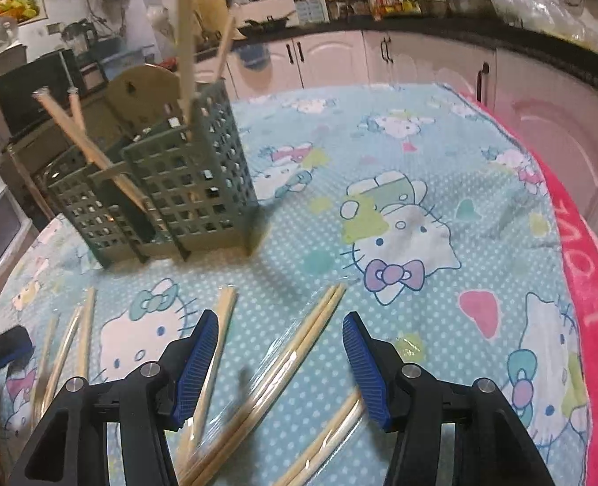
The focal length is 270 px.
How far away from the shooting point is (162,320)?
171mm

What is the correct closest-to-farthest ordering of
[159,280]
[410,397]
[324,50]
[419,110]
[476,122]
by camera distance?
[410,397], [159,280], [476,122], [419,110], [324,50]

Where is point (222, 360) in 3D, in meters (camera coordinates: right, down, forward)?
(-0.044, 0.069, 0.144)

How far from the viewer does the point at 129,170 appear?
154mm

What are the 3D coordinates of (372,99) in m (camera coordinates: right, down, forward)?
(0.138, -0.264, 0.437)

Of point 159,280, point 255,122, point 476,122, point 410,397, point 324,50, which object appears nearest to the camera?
point 410,397

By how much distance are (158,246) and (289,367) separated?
0.155 metres

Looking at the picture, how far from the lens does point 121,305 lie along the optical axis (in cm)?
18.7

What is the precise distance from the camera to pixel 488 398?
0.056 meters

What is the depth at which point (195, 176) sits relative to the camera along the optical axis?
0.164 meters

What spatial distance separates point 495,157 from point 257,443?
348 mm

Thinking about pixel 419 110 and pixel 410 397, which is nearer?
pixel 410 397

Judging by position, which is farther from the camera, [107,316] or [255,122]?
[255,122]

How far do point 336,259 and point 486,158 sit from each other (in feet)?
0.740

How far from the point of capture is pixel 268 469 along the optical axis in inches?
3.76

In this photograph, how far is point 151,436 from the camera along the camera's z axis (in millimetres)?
45

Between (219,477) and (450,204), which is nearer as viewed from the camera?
(219,477)

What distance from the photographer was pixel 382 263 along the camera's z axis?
0.571 feet

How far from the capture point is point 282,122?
403 millimetres

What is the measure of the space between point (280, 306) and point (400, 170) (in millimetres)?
173

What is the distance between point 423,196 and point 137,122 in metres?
0.260

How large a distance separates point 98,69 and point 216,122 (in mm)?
1290

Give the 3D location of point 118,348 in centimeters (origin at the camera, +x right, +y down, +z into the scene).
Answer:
(-13.3, 7.8, 15.7)
